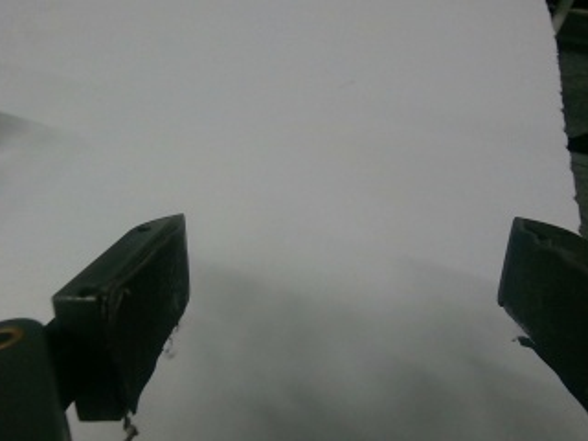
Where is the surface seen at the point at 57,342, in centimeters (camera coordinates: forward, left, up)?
(6.3, 3.7, -1.9)

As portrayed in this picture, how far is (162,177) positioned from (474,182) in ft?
0.444

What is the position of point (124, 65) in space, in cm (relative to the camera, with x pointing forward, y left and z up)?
(23.4, 9.9, 9.0)

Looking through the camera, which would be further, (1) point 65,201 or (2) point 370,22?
(2) point 370,22

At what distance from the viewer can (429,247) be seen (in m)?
0.149

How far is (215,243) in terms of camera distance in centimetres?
15.0

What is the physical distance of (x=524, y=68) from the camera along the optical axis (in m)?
0.234

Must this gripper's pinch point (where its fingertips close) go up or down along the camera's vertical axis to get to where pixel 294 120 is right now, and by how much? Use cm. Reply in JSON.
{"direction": "up", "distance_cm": 5.7}

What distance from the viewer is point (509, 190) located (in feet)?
0.555

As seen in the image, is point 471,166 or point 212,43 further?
point 212,43

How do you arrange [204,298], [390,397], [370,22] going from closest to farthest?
[390,397] < [204,298] < [370,22]

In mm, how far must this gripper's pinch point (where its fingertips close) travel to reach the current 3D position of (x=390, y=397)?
48

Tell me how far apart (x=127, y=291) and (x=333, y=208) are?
0.105 metres

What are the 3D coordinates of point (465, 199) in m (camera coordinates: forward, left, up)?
(0.165, -0.072, 0.009)

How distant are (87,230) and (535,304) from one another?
0.488ft

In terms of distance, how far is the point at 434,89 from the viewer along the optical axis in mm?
219

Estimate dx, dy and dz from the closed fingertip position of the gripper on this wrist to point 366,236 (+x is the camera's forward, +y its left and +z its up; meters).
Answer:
(0.041, -0.016, 0.000)

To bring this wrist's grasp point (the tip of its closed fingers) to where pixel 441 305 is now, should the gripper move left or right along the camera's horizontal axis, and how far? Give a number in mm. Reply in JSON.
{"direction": "right", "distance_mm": 38}

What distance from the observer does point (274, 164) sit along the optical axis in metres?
0.179

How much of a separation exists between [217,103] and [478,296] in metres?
0.154

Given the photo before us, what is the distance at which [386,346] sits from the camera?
0.409ft

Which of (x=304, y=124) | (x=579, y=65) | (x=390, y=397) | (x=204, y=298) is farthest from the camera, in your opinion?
(x=579, y=65)

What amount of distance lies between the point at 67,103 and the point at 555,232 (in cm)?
22.2

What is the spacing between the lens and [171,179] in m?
0.172

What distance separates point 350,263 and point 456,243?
4.3cm

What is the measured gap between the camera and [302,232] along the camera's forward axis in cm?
15.4

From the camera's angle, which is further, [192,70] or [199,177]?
[192,70]
